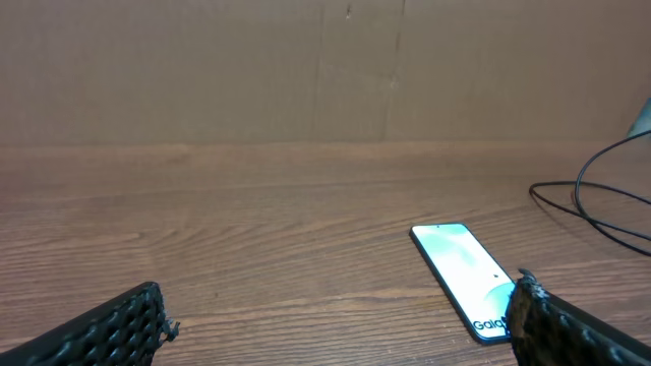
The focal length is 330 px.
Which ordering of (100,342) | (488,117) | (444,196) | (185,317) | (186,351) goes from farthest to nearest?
1. (488,117)
2. (444,196)
3. (185,317)
4. (186,351)
5. (100,342)

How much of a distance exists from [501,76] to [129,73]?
2.249ft

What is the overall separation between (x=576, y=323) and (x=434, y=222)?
37.8cm

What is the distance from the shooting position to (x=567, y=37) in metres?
0.66

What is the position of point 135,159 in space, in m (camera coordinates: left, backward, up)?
(0.300, -0.516, 0.040)

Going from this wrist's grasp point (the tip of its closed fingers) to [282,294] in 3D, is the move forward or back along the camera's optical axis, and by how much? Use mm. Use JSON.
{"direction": "forward", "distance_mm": 214}

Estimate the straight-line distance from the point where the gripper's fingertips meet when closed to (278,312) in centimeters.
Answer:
21.5

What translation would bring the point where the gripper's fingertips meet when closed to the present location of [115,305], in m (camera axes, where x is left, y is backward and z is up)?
(0.049, 0.018, 0.005)

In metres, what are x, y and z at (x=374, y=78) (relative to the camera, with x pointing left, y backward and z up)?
(-0.089, -0.610, 0.195)

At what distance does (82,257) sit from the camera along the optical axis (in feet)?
1.07

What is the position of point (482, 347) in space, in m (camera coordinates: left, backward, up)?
(-0.132, -0.278, -0.138)

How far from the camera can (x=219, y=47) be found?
52.6 cm

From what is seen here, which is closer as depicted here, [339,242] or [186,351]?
[186,351]

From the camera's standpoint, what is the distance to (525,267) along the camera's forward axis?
14.58 inches

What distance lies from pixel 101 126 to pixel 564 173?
818 millimetres

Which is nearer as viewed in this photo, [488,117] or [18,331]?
[18,331]

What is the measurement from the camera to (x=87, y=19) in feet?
1.53

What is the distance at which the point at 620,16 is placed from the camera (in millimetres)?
667

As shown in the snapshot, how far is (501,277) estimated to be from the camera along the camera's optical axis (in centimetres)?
34.1

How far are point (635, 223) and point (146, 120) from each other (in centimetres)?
77.0

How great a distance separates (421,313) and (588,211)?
0.37 meters

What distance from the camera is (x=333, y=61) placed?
1.897ft

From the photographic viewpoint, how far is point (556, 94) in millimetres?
721

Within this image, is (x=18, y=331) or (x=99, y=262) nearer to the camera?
(x=18, y=331)

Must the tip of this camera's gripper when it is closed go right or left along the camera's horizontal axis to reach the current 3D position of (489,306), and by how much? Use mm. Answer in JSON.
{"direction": "right", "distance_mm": 154}

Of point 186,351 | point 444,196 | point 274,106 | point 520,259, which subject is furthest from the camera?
point 274,106

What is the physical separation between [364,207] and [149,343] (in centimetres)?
37.6
